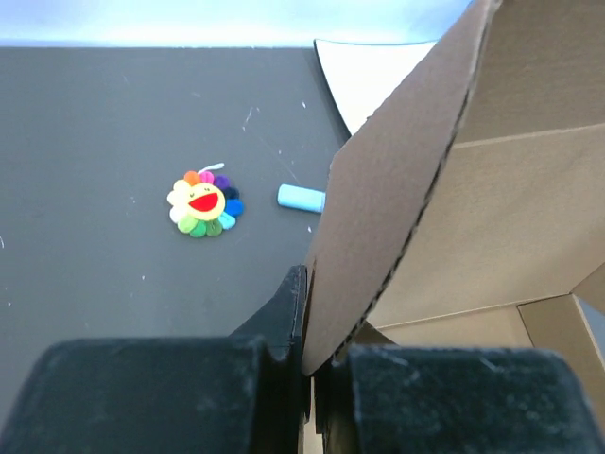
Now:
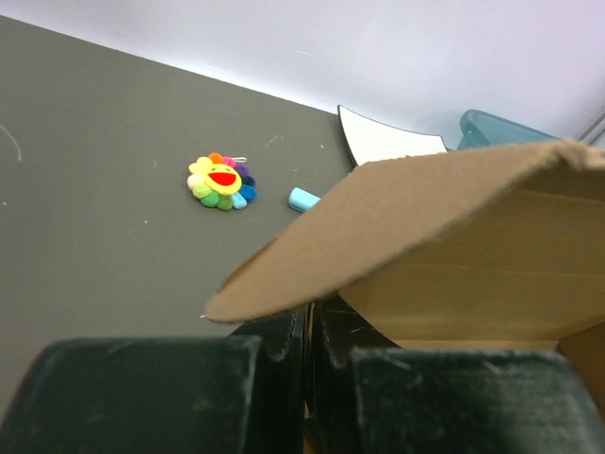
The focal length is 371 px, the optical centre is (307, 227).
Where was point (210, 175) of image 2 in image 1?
[191, 204]
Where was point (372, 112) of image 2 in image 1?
[355, 28]
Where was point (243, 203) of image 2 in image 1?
[232, 222]
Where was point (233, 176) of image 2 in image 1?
[215, 195]
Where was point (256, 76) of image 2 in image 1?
[212, 27]
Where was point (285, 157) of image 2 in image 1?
[266, 137]
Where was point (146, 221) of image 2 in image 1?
[143, 277]
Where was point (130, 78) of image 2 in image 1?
[75, 87]
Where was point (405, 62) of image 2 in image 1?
out of view
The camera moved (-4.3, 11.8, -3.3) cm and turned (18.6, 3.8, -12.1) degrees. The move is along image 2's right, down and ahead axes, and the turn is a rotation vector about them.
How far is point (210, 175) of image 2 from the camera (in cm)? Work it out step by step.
Match in image 1: (191, 204)
Lens distortion: small
With the camera's turn undone = (191, 204) rotated by (-18.6, -3.8, 12.1) degrees = (155, 299)
Parallax in y = 299 − 175 = 124 px
Pixels from centre = 299 − 227 = 72 px
Depth = (focal length × move down − pixels from centre × move ahead) / parallax = (371 × 11.8 − 72 × (-3.3)) / 124 = (4377.8 − (-237.6)) / 124 = 4615.4 / 124 = 37.2 cm
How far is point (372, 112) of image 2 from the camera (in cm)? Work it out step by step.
Match in image 1: (355, 28)
Lens distortion: small
With the camera's turn undone = (355, 28) rotated by (-18.6, -3.8, 12.1) degrees = (351, 174)
Parallax in y = 174 − 112 = 62 px
Pixels from centre = 174 − 227 = -53 px
Depth = (focal length × move down − pixels from centre × move ahead) / parallax = (371 × 11.8 − (-53) × (-3.3)) / 62 = (4377.8 − 174.9) / 62 = 4202.9 / 62 = 67.8 cm
